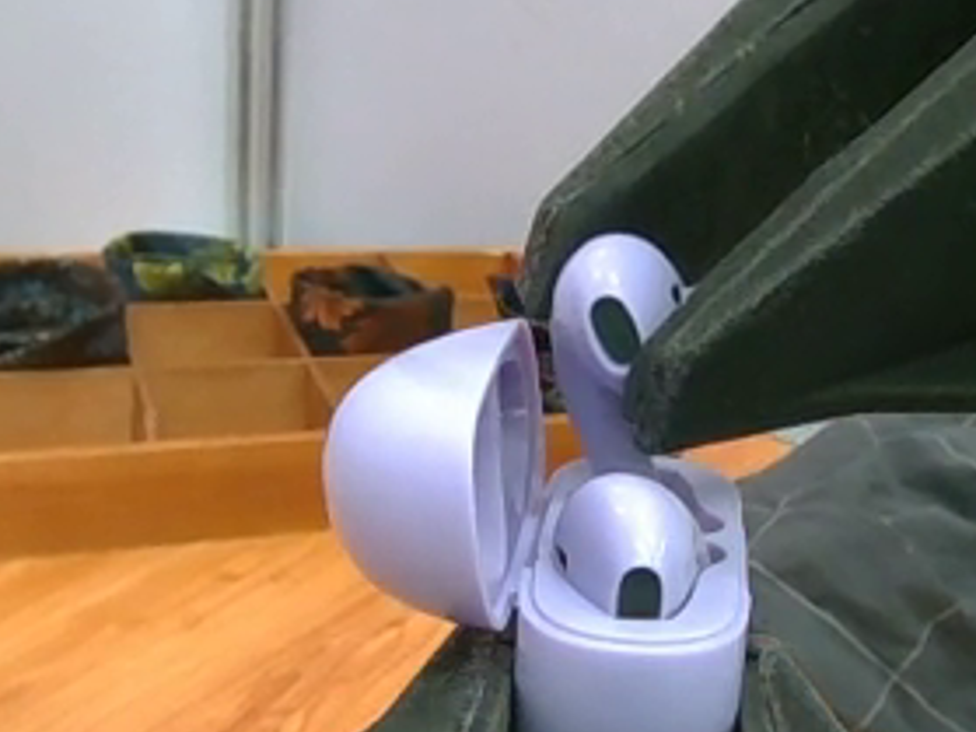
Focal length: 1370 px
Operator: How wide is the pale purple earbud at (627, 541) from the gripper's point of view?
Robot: ~0.5 in
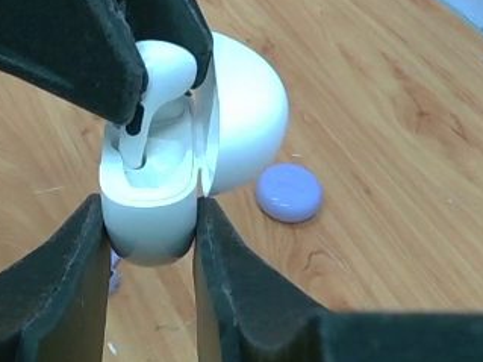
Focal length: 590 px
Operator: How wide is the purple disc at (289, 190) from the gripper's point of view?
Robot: ~1.9 in
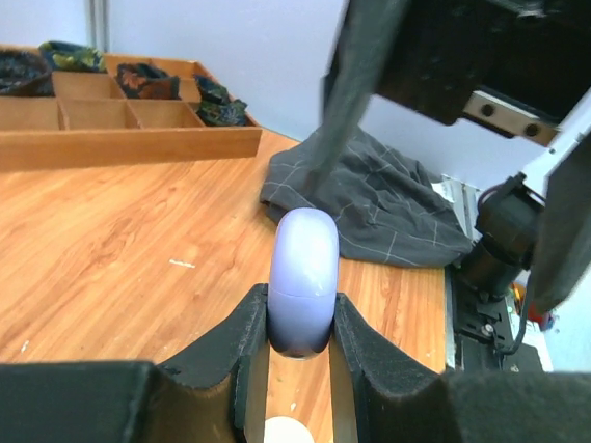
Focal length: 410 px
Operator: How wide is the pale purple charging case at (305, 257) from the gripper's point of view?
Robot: ~0.8 in
